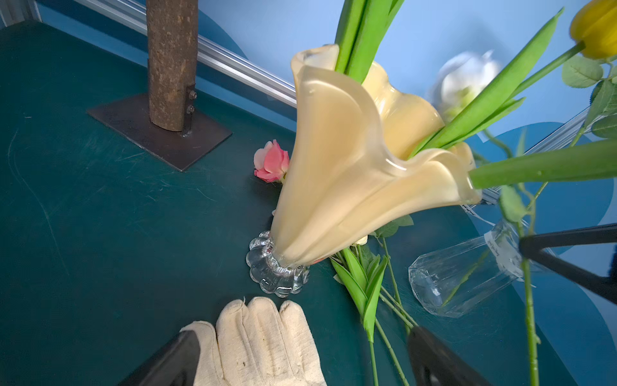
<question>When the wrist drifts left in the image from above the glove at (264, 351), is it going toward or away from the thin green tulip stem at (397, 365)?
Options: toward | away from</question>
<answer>away from</answer>
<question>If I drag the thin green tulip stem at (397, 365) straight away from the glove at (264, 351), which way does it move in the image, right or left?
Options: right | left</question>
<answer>right</answer>
